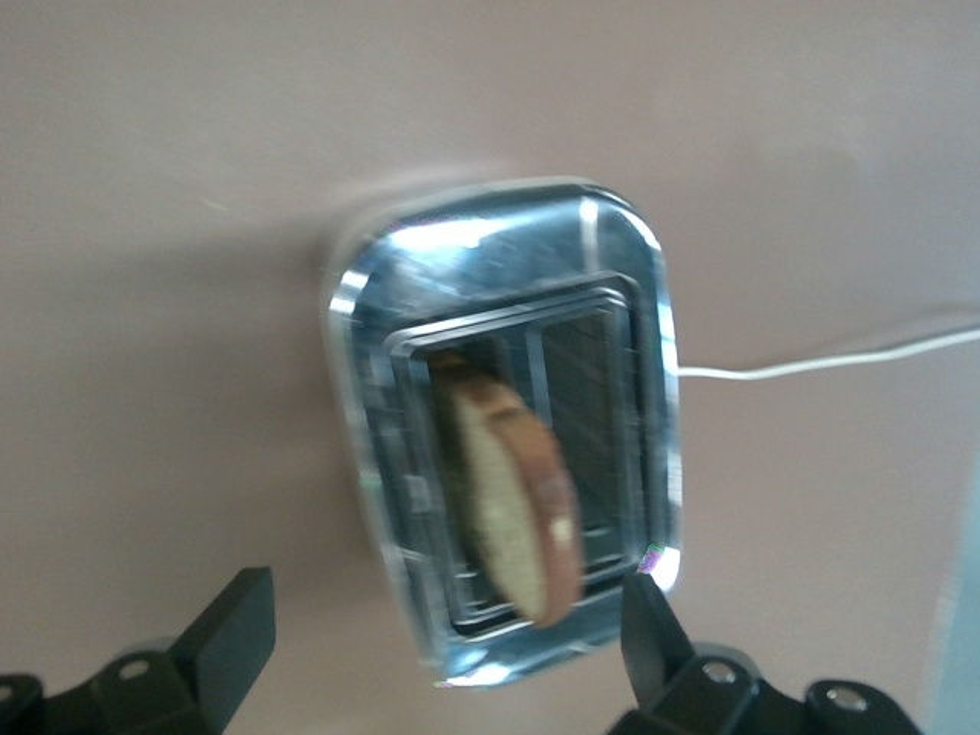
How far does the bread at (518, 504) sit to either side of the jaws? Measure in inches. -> 0.8 inches to the right
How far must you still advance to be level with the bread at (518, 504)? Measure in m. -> 0.069 meters
